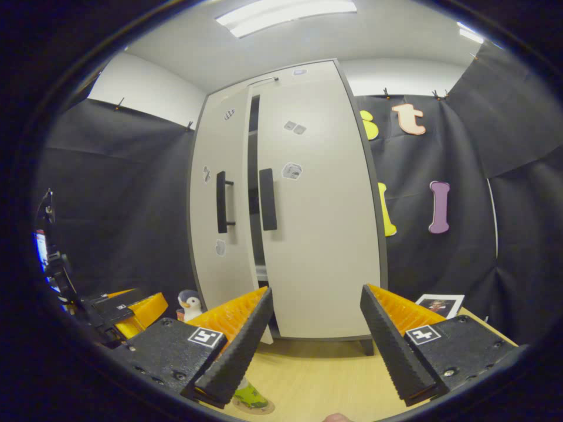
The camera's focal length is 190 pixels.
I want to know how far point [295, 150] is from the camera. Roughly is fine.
44 cm.

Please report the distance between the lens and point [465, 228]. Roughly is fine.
60 cm.

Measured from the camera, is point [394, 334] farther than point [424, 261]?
No.

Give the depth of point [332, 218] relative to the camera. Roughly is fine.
40 cm.

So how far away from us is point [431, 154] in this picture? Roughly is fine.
70 cm.

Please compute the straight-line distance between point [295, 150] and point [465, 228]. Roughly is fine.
94 cm.

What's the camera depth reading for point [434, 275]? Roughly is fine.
68 cm.

